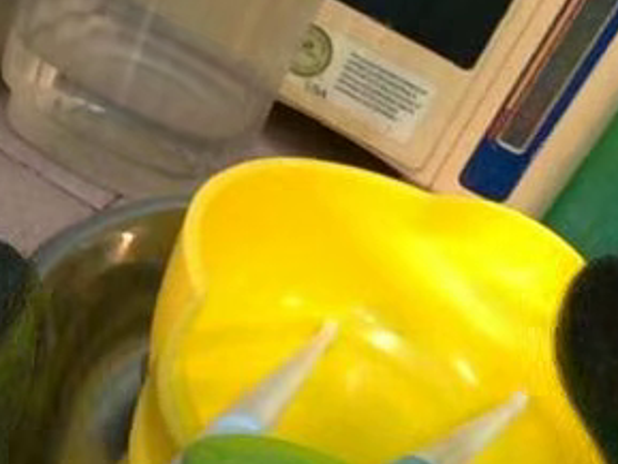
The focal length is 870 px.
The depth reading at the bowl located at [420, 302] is 229 mm.
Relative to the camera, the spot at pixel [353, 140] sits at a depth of 317 mm.
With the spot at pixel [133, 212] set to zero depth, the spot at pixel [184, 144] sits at 67 mm.
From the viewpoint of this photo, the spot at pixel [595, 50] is 278 mm away.
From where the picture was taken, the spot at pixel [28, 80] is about 264 mm away.
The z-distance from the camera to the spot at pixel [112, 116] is 266 mm.
